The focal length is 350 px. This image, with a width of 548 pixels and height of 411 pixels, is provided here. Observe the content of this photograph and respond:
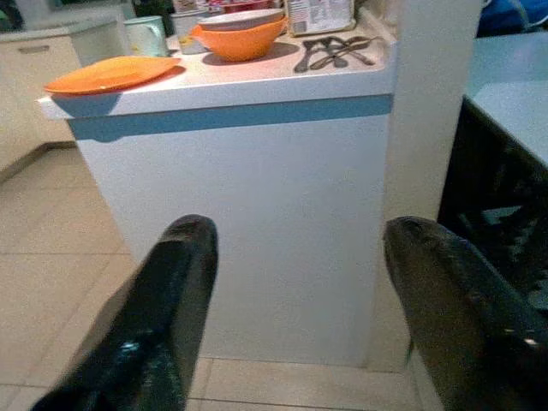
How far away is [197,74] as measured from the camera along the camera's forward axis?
1.952 feet

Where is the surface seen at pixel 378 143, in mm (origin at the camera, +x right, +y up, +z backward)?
(167, 93, -555)

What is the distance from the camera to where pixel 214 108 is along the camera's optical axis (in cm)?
54.7

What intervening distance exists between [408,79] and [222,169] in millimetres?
330

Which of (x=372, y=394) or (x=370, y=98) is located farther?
(x=372, y=394)

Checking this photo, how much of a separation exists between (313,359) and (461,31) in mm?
825

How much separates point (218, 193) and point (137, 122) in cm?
18.7

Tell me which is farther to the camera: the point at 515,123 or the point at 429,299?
the point at 515,123

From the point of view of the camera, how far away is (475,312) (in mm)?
62

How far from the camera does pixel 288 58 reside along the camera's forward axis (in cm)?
60.6

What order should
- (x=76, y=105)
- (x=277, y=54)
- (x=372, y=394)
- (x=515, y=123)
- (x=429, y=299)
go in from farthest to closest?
(x=372, y=394), (x=277, y=54), (x=76, y=105), (x=515, y=123), (x=429, y=299)

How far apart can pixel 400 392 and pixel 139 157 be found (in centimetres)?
81.2

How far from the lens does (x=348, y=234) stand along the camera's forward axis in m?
0.670

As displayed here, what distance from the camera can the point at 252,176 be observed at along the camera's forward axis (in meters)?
0.616

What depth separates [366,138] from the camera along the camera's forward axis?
1.813ft

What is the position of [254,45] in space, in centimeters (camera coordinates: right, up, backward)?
(-3.5, 27.2, -60.5)

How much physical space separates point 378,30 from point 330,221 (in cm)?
33.9

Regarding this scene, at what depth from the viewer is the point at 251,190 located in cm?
63.3

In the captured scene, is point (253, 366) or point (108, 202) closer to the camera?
point (108, 202)

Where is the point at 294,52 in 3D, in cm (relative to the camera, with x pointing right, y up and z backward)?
(3.8, 28.0, -65.0)

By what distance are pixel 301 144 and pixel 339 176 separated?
0.089 m

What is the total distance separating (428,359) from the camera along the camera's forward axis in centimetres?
8.1

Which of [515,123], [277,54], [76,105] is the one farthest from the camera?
[277,54]
